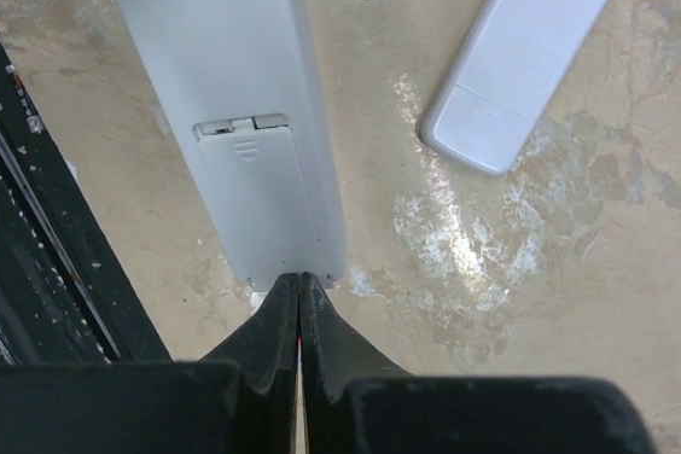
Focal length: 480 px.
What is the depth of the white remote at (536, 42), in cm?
24.9
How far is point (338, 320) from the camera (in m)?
0.102
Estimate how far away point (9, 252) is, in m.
0.308
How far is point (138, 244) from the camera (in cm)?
30.5
